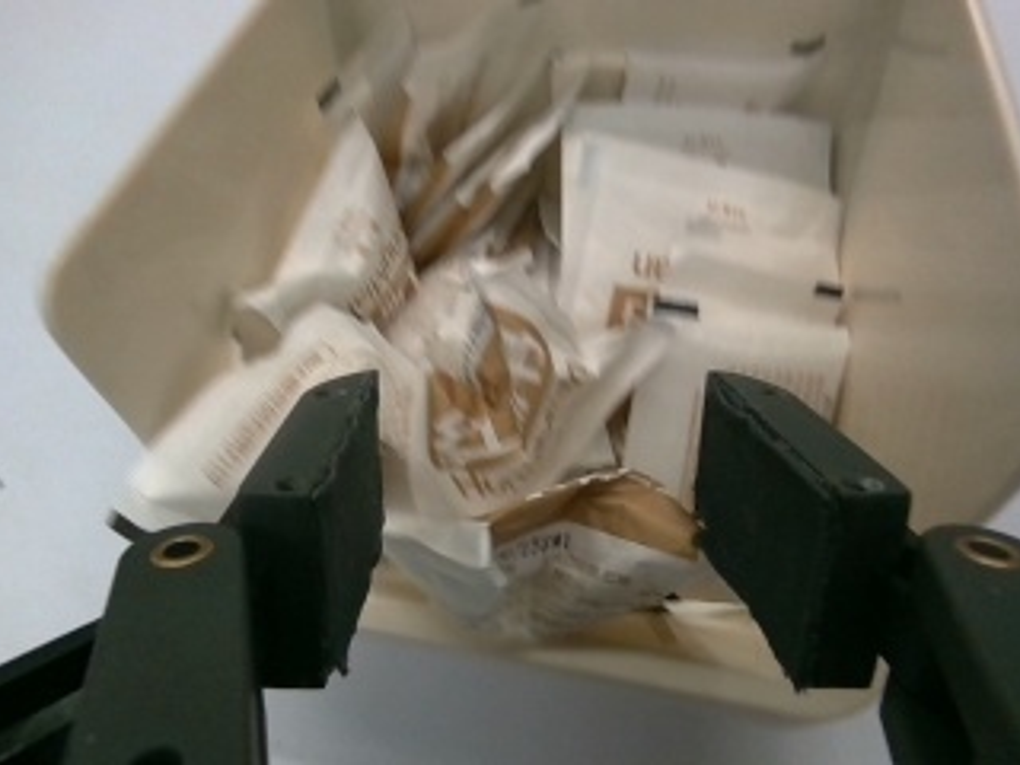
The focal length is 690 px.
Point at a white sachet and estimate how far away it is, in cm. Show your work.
Location: (345, 269)
Edges: (293, 233), (400, 302)
Size in pixels = sqrt((400 - 293)**2 + (302 - 233)**2) = 127 px
Real size ~ 3.1 cm
Depth = focal length * real size / size in pixels = 690 * 3.1 / 127 = 16.8 cm
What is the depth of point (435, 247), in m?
0.185
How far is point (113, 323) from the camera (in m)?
0.117
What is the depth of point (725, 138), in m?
0.169
